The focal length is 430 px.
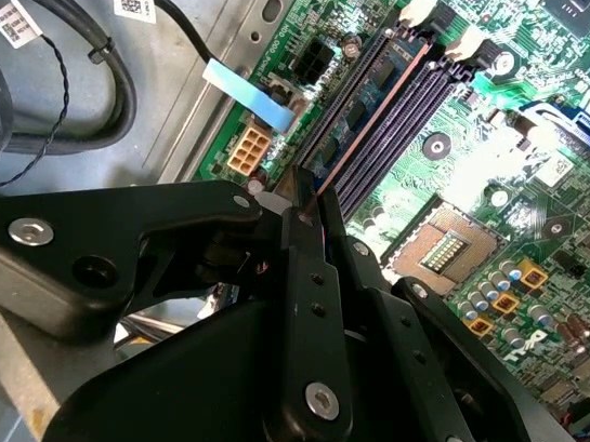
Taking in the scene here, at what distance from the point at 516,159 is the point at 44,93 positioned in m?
0.20

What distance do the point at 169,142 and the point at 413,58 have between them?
0.11m

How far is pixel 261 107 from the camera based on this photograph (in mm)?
149

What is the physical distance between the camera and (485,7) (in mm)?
154

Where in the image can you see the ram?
(376, 116)

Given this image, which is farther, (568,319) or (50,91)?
(568,319)

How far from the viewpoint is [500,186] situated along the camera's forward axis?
19.0cm

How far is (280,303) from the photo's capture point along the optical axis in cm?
8.5

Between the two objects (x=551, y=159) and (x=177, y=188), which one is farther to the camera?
(x=551, y=159)

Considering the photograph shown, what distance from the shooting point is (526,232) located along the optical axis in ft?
0.66

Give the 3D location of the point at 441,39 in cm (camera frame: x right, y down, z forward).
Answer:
(5.1, -6.4, 14.9)

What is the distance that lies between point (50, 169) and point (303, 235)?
0.14 meters

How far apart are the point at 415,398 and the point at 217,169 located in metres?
0.13

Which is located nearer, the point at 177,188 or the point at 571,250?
the point at 177,188

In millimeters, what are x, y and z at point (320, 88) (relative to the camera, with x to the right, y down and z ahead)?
(10, -51, 163)

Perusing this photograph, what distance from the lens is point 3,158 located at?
0.19 meters

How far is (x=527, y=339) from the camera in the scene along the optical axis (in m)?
0.24

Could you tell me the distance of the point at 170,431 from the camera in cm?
5.6
